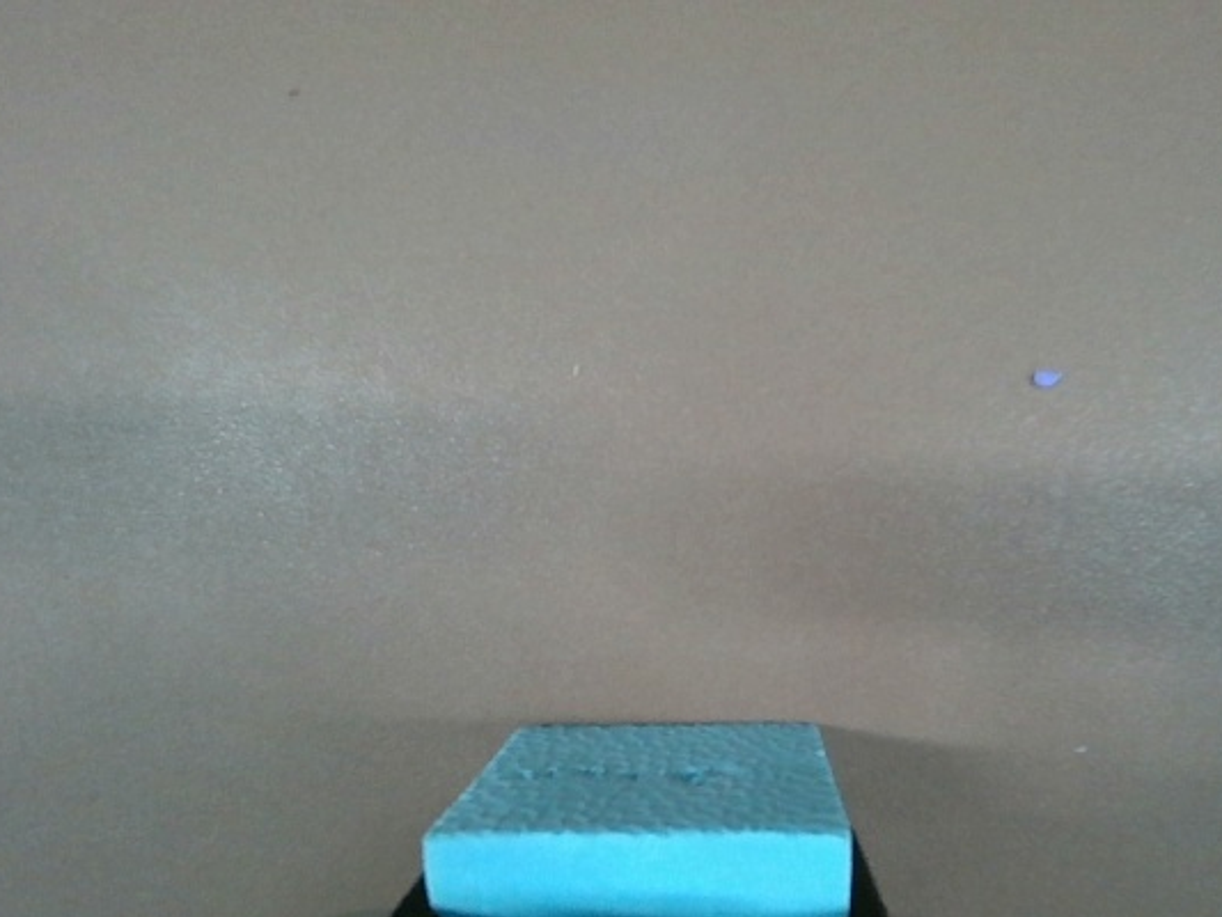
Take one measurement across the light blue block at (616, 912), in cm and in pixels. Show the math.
Actual size ≈ 5.8 cm
Endpoints: (439, 912), (847, 912)
Apparent size = 847 - 439 = 408 px
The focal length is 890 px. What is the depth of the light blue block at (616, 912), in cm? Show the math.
Depth = focal length * actual size / apparent size = 890 * 5.8 / 408 = 12.7 cm
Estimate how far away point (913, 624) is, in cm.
17.5
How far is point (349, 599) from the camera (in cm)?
17.7
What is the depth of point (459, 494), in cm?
17.5
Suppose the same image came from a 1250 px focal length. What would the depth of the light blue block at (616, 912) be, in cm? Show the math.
Depth = focal length * actual size / apparent size = 1250 * 5.8 / 408 = 17.8 cm
